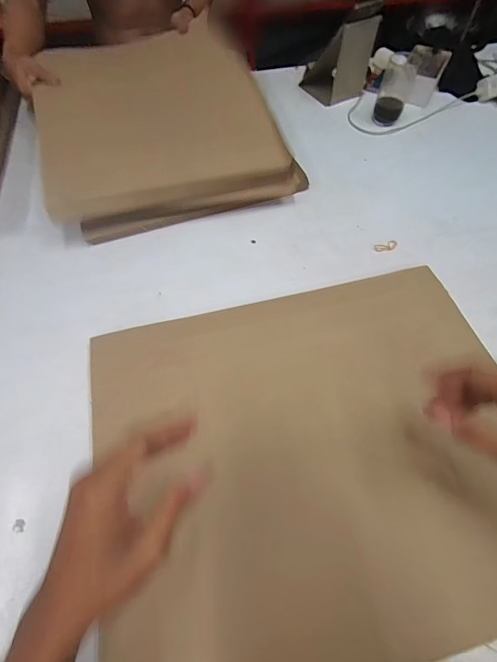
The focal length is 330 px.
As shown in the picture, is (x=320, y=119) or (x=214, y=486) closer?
(x=214, y=486)

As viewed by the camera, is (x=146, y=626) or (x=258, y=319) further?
(x=258, y=319)

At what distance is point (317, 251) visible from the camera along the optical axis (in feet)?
1.909

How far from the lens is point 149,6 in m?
0.860

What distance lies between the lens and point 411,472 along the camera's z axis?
38.7 cm

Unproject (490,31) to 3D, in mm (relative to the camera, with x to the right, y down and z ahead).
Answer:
(955, -1185, 1299)

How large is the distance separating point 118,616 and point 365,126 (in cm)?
94.7

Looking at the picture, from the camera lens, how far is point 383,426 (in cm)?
41.1

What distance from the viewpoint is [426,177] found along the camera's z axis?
678mm

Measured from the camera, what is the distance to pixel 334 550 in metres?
0.360

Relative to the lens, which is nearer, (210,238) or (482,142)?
(210,238)

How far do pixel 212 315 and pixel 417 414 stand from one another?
0.994 feet

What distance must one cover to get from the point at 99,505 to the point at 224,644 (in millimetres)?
227

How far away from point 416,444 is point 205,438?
0.252 metres

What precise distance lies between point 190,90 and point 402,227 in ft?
1.654

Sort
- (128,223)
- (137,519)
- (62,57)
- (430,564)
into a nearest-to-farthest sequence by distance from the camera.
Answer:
1. (137,519)
2. (430,564)
3. (128,223)
4. (62,57)

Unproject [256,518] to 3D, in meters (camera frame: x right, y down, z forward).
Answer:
(0.008, 0.205, 0.361)

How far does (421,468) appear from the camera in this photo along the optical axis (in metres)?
0.387

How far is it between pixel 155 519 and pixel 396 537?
0.927ft

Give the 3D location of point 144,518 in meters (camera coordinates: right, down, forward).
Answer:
(-0.071, 0.128, 0.225)

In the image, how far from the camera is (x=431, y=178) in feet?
2.215

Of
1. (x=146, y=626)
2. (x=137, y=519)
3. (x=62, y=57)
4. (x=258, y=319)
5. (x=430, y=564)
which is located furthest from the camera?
(x=62, y=57)

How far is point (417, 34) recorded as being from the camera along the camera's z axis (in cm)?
139.8
